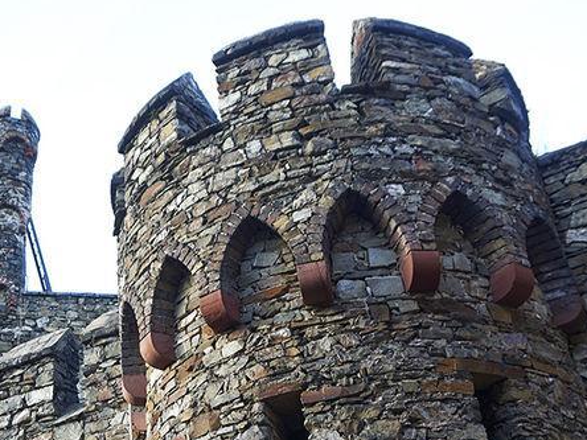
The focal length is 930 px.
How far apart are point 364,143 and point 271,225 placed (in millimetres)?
856

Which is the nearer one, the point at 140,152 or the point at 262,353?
the point at 262,353

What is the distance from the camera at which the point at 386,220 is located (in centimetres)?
593

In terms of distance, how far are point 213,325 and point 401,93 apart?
2135 mm

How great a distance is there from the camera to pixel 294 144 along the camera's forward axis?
630 centimetres

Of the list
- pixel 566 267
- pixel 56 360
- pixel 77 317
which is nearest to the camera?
pixel 566 267

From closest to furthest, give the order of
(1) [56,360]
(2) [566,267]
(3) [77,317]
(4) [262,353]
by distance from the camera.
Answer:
(4) [262,353] → (2) [566,267] → (1) [56,360] → (3) [77,317]

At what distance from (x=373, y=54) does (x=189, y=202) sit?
173cm

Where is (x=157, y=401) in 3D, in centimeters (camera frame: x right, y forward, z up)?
(-92, 621, -122)

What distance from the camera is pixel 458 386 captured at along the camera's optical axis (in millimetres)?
5436

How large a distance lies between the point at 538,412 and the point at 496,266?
3.15ft

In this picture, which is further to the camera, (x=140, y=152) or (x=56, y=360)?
(x=56, y=360)

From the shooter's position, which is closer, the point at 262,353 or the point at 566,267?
the point at 262,353

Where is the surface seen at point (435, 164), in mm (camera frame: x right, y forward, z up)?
(924, 6283, 363)

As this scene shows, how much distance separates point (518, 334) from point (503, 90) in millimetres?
2059

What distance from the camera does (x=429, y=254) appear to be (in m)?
5.73

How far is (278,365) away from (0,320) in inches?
443

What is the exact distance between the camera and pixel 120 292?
7036 millimetres

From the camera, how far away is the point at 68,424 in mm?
7903

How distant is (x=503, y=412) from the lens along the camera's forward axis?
220 inches

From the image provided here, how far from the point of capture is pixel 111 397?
7.77 m

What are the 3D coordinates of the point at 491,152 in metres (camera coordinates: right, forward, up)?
(1.36, 6.68, 0.47)

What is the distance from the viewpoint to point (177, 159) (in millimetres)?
6712
